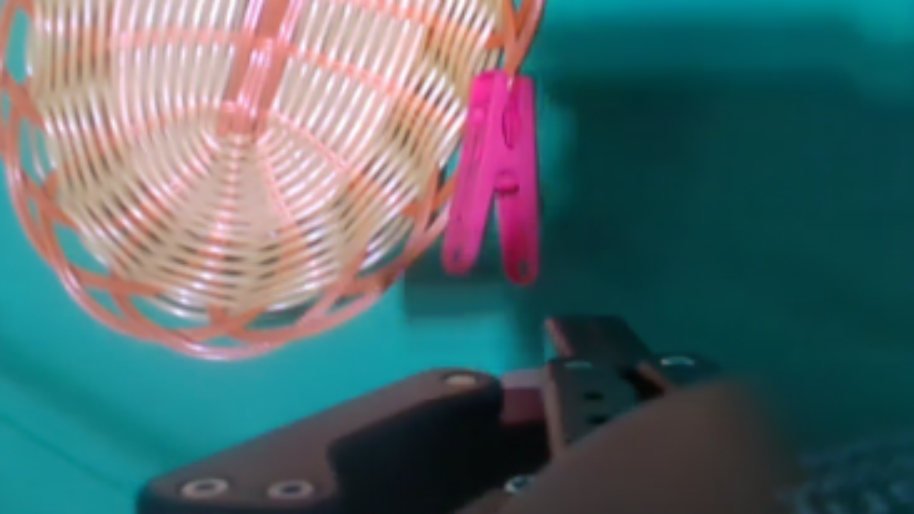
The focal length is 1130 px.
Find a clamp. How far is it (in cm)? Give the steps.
Location: (493, 178)
Opposite edges: (455, 177), (535, 177)
Apparent span = 535 - 455 = 80 px
Actual span: about 2.2 cm
Depth = focal length * actual span / apparent span = 1130 * 2.2 / 80 = 31.1 cm
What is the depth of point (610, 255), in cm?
35.4
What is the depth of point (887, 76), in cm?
33.6
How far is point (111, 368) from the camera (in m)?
0.376
